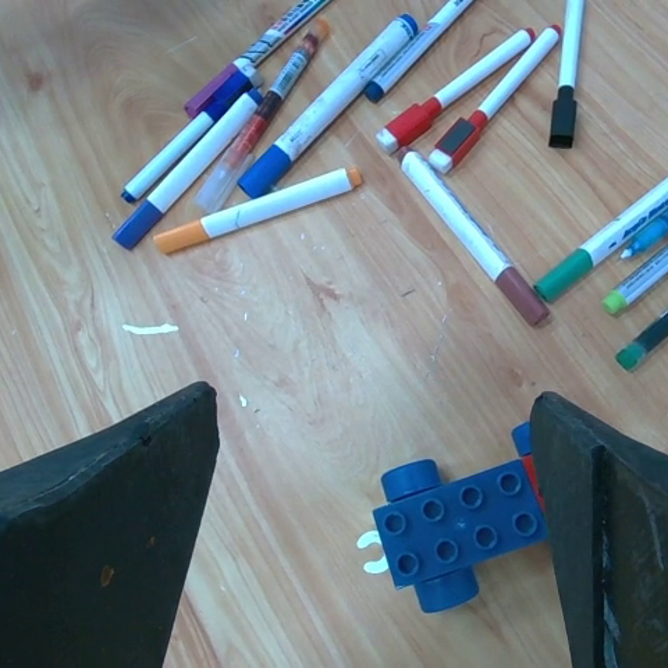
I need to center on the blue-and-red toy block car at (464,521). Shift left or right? Right.
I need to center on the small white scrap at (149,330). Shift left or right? Left.
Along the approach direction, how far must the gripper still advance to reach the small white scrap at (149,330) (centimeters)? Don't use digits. Thirteen centimetres.
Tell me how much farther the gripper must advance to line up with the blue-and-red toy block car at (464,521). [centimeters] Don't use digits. One centimetre.
